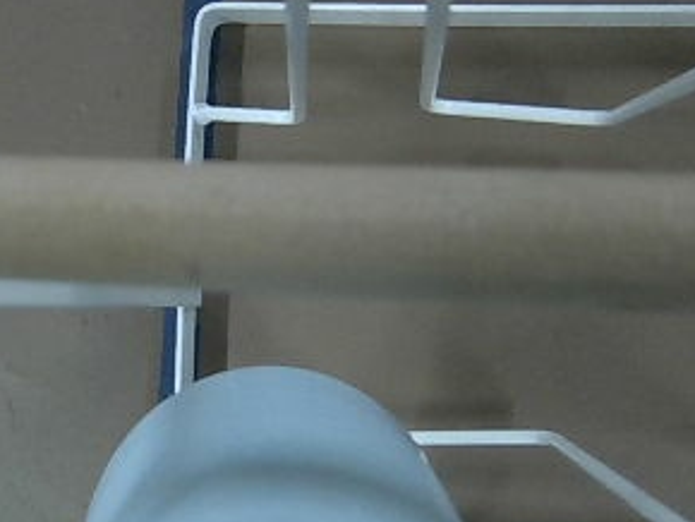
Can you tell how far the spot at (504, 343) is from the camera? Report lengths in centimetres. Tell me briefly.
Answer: From where the picture was taken, the spot at (504, 343) is about 28.1 cm away.
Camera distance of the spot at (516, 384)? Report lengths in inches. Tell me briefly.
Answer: The camera is separated from the spot at (516, 384) by 11.0 in.
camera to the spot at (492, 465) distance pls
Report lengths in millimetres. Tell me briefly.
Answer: The camera is separated from the spot at (492, 465) by 280 mm.
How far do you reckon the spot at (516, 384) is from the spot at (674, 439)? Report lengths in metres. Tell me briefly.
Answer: Taking depth into account, the spot at (516, 384) and the spot at (674, 439) are 0.039 m apart.
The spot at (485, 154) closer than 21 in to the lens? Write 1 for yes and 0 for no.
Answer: 1
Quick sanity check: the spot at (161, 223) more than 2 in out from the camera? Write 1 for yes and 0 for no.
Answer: 1
